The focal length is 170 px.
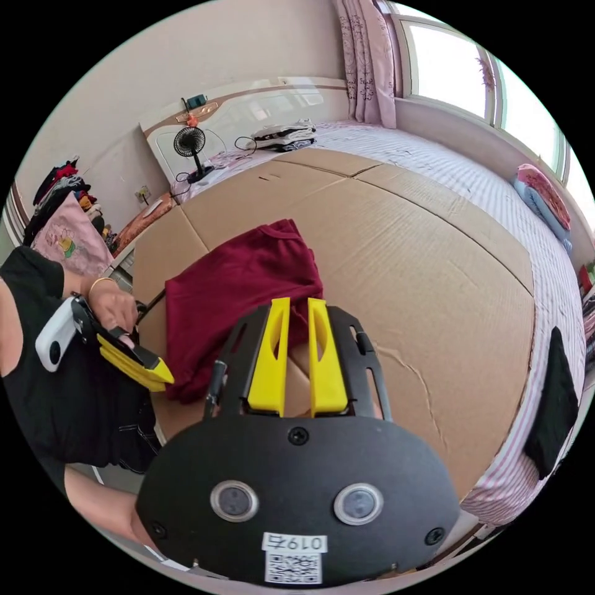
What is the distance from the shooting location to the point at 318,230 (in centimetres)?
51.1

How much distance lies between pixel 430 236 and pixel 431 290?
23.5 centimetres

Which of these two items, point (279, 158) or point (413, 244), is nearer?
point (413, 244)

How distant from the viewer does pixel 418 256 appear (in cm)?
40.7

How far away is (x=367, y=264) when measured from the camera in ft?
1.374

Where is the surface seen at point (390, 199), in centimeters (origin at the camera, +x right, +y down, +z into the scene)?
(38.2, -42.9, 56.0)

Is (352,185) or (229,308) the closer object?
(229,308)

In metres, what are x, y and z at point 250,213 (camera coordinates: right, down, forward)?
(-0.186, -0.380, 0.635)

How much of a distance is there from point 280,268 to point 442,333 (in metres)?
0.416

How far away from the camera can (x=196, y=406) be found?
0.301 meters

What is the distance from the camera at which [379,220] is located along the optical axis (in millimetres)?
499

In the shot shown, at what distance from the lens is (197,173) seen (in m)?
1.177

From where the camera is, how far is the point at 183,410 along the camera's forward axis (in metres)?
0.299

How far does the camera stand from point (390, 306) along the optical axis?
35.5 centimetres

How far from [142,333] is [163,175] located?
205.9 cm

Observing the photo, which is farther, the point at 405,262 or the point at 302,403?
the point at 405,262

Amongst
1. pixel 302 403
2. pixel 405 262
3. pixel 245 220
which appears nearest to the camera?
pixel 302 403

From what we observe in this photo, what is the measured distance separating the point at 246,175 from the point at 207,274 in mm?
913

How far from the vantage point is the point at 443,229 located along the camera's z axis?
450mm

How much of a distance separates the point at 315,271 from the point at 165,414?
1.669 ft

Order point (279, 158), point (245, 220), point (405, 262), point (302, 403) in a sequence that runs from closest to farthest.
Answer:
1. point (302, 403)
2. point (405, 262)
3. point (245, 220)
4. point (279, 158)

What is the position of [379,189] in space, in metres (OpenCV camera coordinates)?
(0.366, -0.509, 0.606)

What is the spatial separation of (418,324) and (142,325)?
2.699ft
